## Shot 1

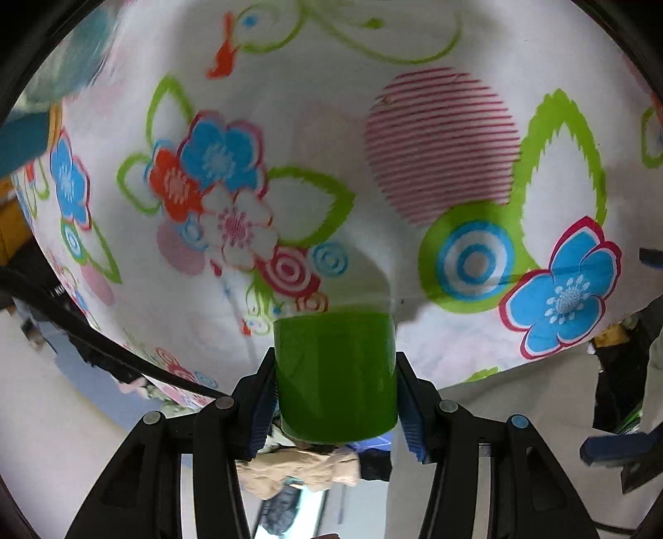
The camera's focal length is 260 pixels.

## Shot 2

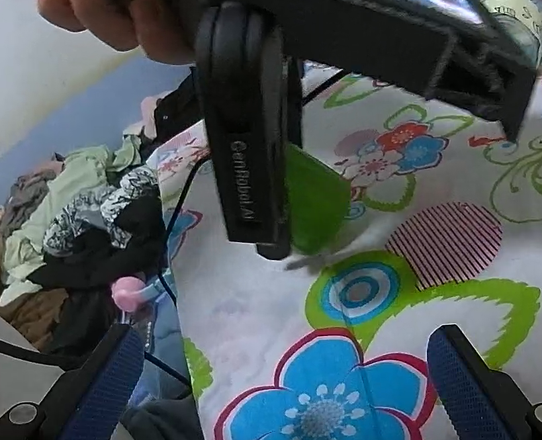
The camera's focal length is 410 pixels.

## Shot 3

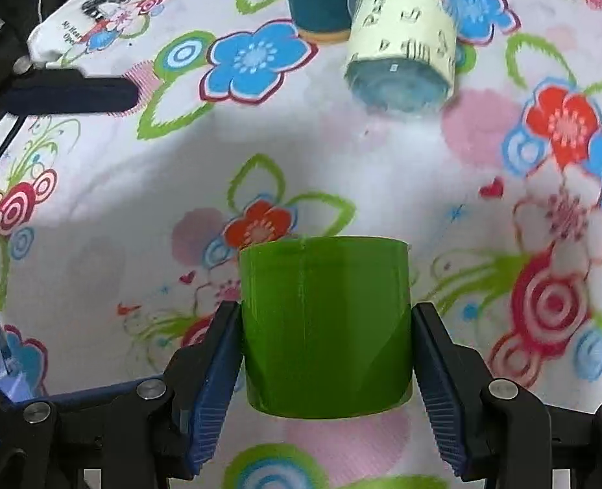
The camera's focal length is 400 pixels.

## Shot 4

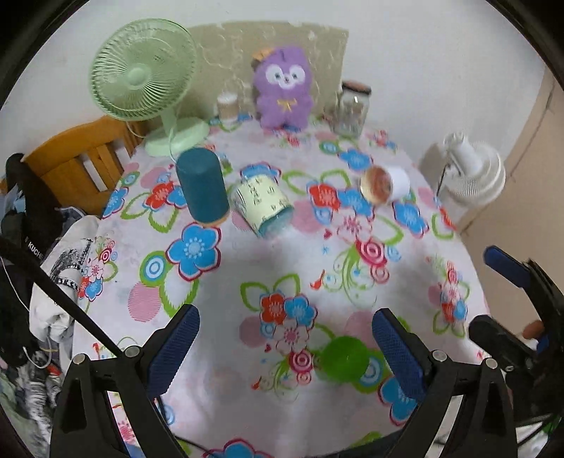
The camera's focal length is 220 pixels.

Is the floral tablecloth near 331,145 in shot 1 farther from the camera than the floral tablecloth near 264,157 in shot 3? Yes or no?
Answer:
No.
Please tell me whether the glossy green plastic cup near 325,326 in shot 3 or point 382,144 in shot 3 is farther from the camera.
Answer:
Point 382,144 in shot 3.
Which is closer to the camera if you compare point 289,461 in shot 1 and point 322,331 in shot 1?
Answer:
Point 322,331 in shot 1.
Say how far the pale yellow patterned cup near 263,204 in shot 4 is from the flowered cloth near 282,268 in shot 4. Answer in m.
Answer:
About 0.086 m.
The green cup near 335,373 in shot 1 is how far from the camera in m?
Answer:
About 0.080 m.
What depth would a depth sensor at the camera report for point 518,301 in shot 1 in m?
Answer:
About 0.101 m.
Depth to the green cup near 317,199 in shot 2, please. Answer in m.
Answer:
About 0.207 m.
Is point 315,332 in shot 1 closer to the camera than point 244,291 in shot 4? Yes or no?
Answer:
Yes.
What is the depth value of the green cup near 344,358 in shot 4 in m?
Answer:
About 0.184 m.
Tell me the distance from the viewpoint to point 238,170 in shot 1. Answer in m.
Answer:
About 0.089 m.
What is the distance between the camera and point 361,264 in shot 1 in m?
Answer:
About 0.107 m.
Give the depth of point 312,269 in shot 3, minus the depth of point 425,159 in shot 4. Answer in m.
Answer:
-0.620 m.
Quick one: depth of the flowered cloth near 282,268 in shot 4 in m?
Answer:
About 0.283 m.
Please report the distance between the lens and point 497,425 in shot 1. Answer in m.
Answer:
About 0.064 m.
